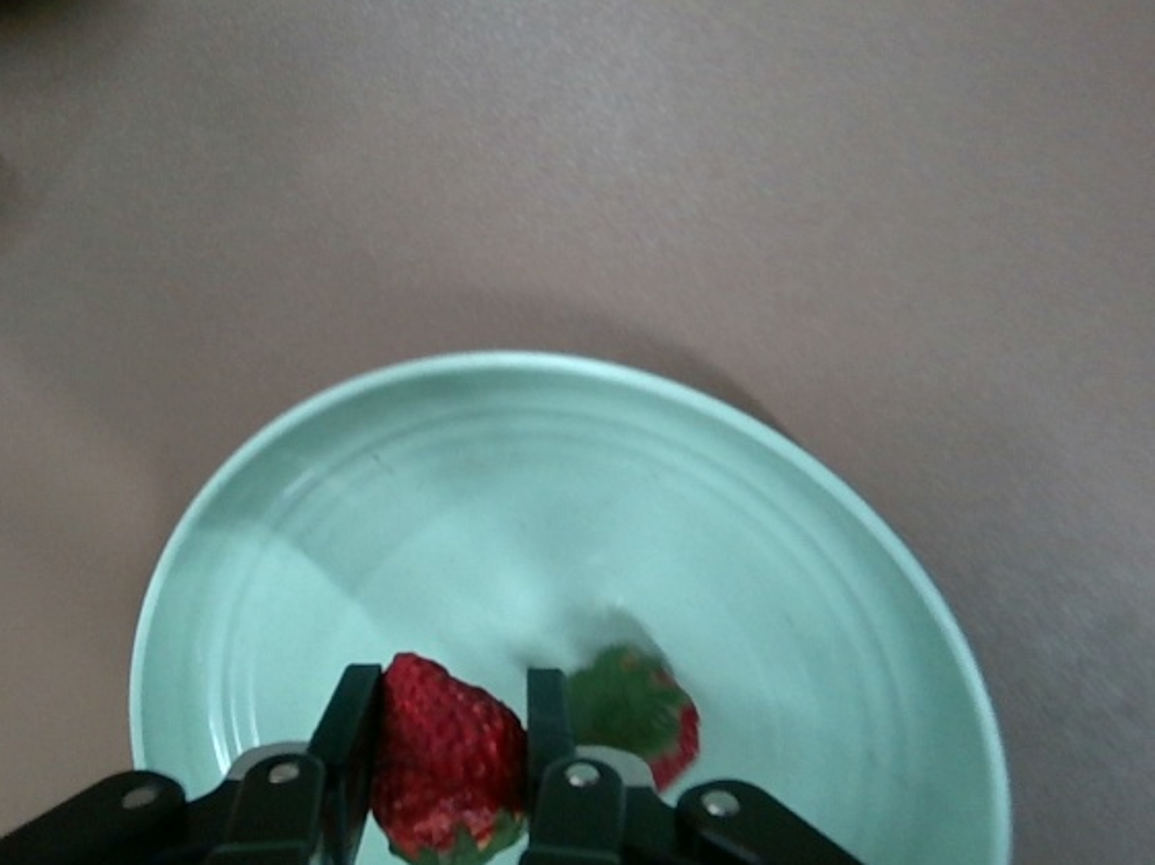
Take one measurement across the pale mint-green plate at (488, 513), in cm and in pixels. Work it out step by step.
Physical size ≈ 17.4 cm
Edge pixels: (172, 539), (978, 678)
Apparent size = √((978 − 172)² + (678 − 539)²) = 818 px
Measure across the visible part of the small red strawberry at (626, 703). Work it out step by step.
Physical size ≈ 3.2 cm
Edge pixels: (574, 673), (698, 746)
Apparent size = √((698 − 574)² + (746 − 673)²) = 144 px
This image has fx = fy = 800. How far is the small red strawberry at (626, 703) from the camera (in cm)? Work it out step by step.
Distance from the camera = focal length × physical size ÷ apparent size = 800 × 3.2 ÷ 144 = 17.8 cm
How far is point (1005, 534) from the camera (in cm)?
17.0
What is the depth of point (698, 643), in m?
0.186
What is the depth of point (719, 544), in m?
0.180
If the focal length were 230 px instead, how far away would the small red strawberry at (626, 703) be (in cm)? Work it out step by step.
Distance from the camera = focal length × physical size ÷ apparent size = 230 × 3.2 ÷ 144 = 5.1 cm
